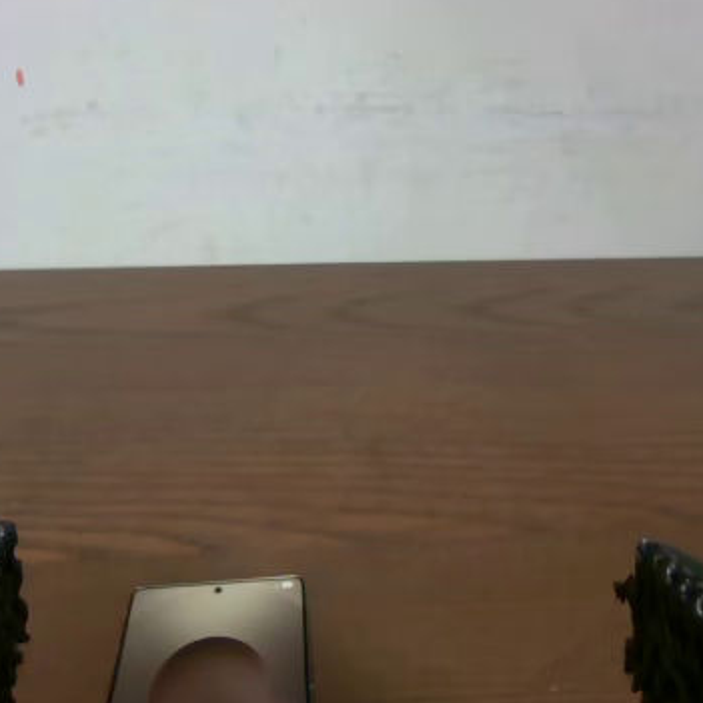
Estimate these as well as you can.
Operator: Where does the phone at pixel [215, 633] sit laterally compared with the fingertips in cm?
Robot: 5.3 to the left
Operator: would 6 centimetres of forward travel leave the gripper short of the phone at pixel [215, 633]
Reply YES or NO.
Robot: YES.
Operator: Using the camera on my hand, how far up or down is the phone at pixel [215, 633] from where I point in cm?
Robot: 15.6 down
